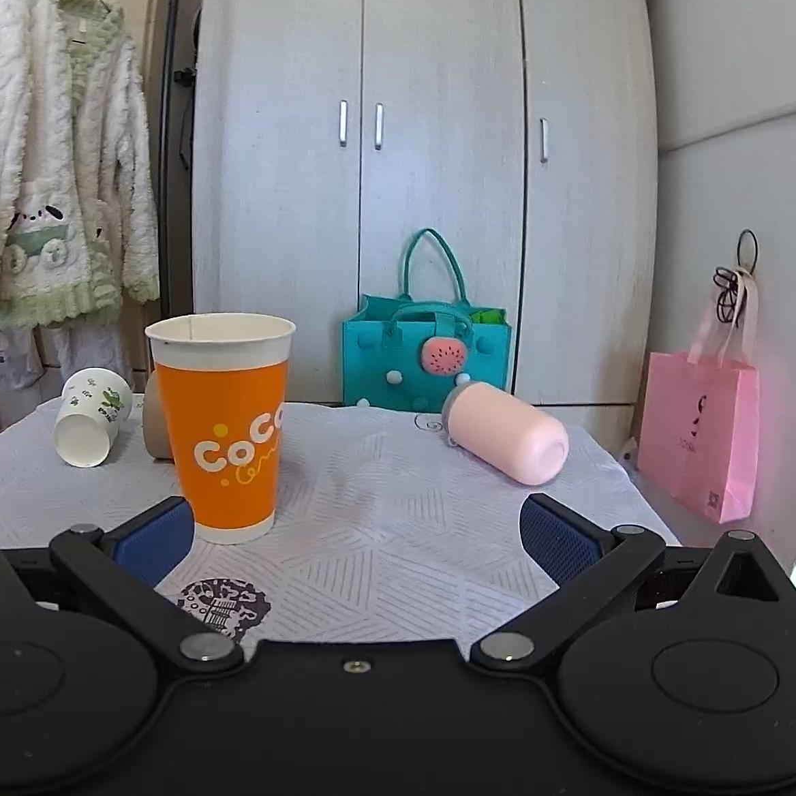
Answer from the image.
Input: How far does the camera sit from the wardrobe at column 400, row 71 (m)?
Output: Its depth is about 0.906m.
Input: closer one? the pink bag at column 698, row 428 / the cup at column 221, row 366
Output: The cup is closest.
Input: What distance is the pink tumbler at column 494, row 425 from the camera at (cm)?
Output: The camera is 40.7cm from the pink tumbler at column 494, row 425.
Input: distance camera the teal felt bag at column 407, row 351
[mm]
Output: It's roughly 867mm from the lens.
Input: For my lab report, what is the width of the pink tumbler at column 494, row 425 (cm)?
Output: Just about 5.8cm.
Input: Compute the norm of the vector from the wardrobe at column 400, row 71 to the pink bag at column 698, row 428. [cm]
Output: Estimated: 91.0cm.
